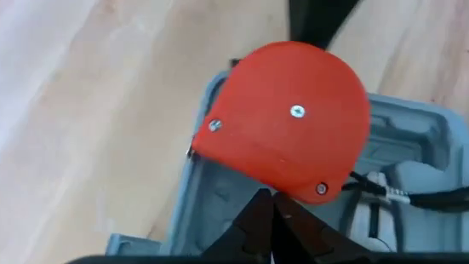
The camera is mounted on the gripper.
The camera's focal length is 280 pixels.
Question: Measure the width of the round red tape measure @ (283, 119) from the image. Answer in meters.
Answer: 0.059

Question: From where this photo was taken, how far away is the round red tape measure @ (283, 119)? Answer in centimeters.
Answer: 10.5

